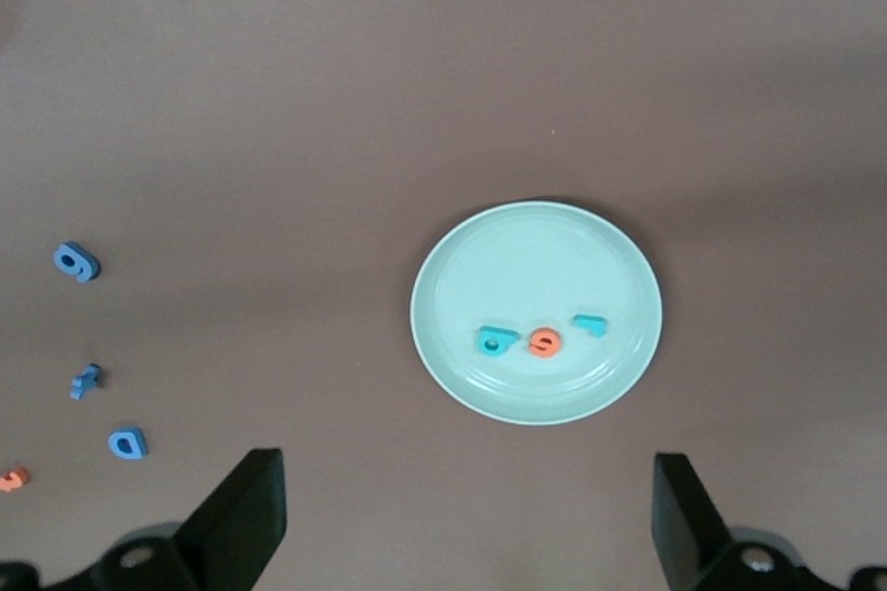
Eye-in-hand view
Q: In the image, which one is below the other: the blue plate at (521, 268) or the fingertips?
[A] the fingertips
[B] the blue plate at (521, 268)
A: A
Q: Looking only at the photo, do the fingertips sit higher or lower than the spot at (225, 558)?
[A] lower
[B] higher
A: B
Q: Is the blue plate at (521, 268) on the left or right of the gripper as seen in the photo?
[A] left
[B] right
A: B
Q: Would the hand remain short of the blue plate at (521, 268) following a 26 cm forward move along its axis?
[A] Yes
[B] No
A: A
